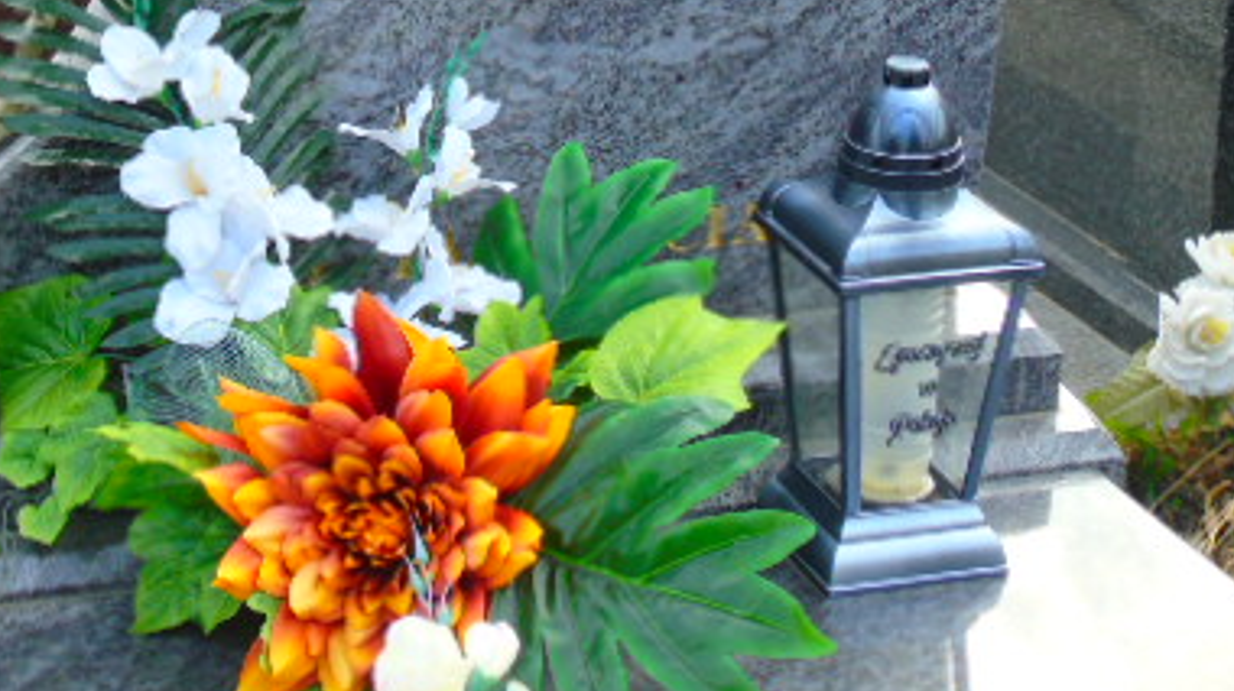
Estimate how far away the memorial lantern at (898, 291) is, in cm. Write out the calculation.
Edge pixels: (888, 57), (916, 586)
Real span ≈ 32.0 cm
Span in the image = √((916 - 888)² + (586 - 57)²) = 530 px
Focal length ≈ 3240 px
Distance from the camera = focal length · real span / span in the image = 3240 · 32.0 / 530 = 195.6 cm
